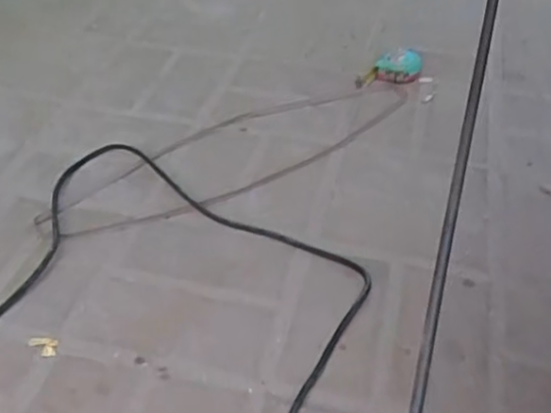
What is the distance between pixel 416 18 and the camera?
121.0 cm

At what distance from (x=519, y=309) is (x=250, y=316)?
0.937ft

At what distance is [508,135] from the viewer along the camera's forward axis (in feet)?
3.036

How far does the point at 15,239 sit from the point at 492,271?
551 millimetres

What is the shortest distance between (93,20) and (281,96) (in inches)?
16.70

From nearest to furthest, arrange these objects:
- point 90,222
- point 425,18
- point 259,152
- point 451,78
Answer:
point 90,222 → point 259,152 → point 451,78 → point 425,18

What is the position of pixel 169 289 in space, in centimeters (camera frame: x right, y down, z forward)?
(-11.5, 9.0, 72.4)

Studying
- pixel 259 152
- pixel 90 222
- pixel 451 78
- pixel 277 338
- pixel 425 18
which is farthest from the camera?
pixel 425 18

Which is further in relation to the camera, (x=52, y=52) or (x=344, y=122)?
(x=52, y=52)

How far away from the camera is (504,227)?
2.640ft

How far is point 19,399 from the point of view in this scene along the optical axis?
2.031 ft

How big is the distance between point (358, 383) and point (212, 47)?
2.351 feet

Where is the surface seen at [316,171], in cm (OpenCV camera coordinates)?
(5.4, -4.6, 87.5)

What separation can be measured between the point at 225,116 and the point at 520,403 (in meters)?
0.560

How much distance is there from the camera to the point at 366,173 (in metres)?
0.873

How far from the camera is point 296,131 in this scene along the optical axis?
0.958 metres

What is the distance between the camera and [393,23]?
1173mm

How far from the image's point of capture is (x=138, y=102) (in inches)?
40.17

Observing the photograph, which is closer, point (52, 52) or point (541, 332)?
point (541, 332)

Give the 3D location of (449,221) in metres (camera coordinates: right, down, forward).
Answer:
(0.116, 0.010, 0.447)

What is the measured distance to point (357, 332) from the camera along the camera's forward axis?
67.0 cm

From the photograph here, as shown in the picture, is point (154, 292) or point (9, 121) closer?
point (154, 292)

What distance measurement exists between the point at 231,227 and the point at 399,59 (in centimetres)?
42.9
